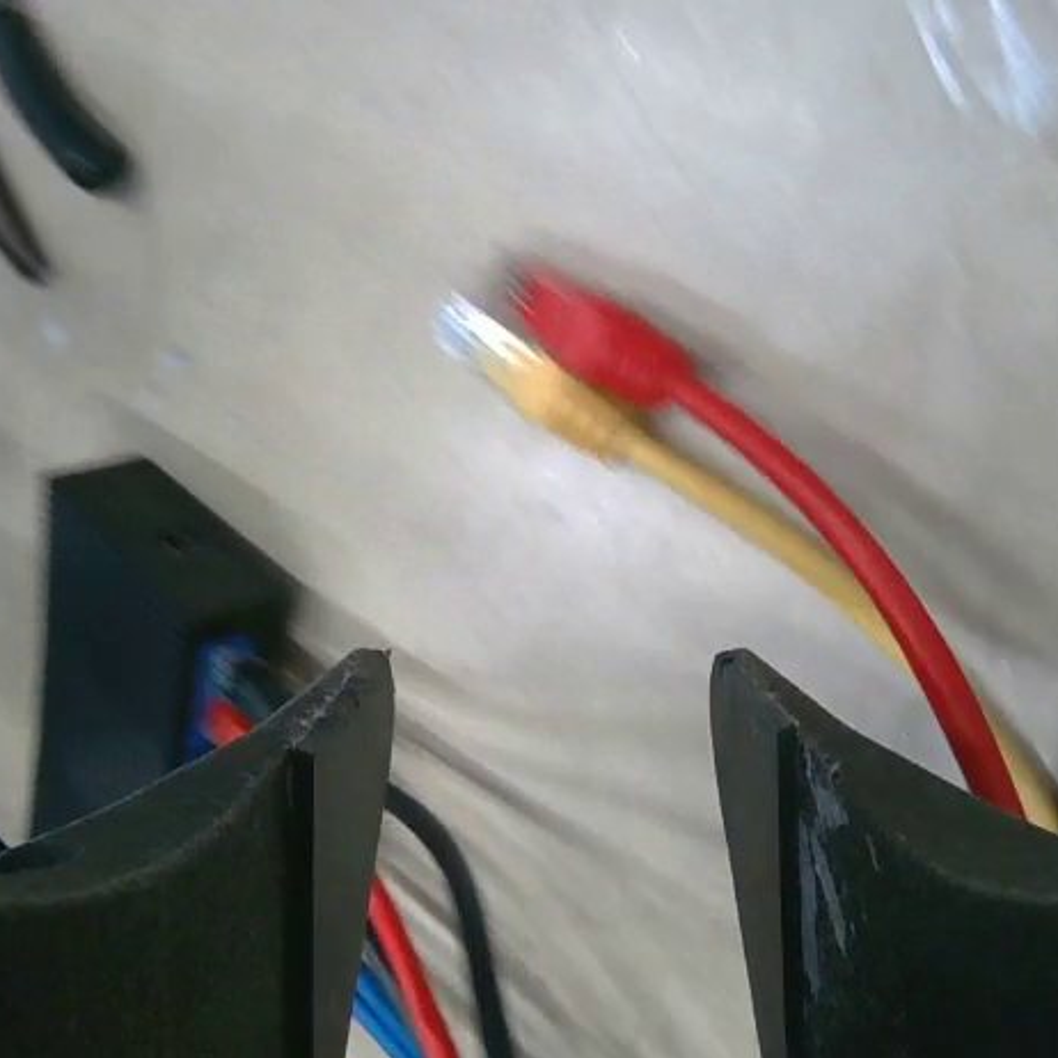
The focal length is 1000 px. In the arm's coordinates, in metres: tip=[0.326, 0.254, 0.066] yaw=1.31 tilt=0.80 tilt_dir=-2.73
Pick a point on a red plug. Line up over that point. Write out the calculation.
Red plug: pixel (605, 344)
Spot straight below the gripper: (695, 652)
Gap right in the image ≈ -0.009 m
Gap up in the image ≈ 0.058 m
Image right, in the arm's axes = (cos(yaw), sin(yaw)) = (cos(1.31), sin(1.31)) = (0.258, 0.966)
Image up, in the arm's axes = (-sin(yaw), cos(yaw)) = (-0.966, 0.258)
Move = gap right × image right + gap up × image up = -0.009 × (0.258, 0.966) + 0.058 × (-0.966, 0.258) = (-0.058, 0.006) m
Goal = tip + move = (0.326, 0.254) + (-0.058, 0.006) = (0.268, 0.260) m
Length of the move = √((-0.058)² + 0.006²) = 0.058 m
Lined up to begin with (within 0.02 m)? 0.058 ≥ 0.02, so no
